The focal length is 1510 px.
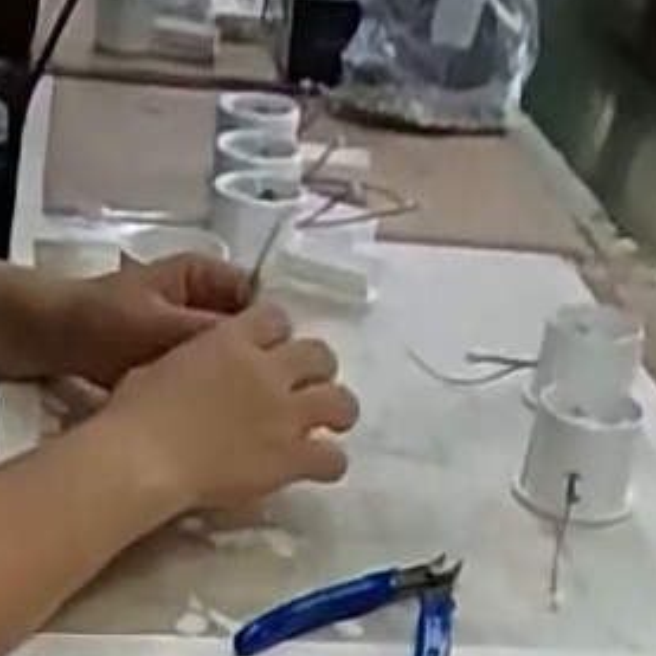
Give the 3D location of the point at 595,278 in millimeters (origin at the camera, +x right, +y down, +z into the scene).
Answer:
(180, -32, 1041)

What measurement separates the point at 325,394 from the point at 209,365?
0.055m

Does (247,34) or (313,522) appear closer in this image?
(313,522)

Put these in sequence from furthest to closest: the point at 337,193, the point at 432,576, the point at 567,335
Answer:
1. the point at 337,193
2. the point at 567,335
3. the point at 432,576

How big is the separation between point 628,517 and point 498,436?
0.085 metres

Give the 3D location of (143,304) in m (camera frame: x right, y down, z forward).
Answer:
(-0.084, -0.011, 0.689)

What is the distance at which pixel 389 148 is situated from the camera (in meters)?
1.230

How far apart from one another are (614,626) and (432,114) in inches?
27.05

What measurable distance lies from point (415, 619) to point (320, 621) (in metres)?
0.045

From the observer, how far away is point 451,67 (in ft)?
4.269

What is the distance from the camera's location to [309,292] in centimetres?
93.8

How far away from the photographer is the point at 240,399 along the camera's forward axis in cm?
63.2

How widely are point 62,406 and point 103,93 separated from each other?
510 millimetres

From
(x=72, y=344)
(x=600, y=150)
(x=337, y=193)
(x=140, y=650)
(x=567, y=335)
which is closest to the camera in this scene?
(x=140, y=650)

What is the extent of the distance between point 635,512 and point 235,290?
0.221m

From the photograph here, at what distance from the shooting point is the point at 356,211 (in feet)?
3.224

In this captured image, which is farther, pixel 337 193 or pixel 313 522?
pixel 337 193

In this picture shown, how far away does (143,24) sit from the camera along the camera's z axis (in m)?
1.343

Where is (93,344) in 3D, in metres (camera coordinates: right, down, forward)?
(-0.111, 0.008, 0.713)

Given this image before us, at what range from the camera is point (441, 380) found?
2.768 ft

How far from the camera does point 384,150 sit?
1215 millimetres

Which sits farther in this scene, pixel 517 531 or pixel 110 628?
pixel 517 531

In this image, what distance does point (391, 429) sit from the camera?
76.1 centimetres
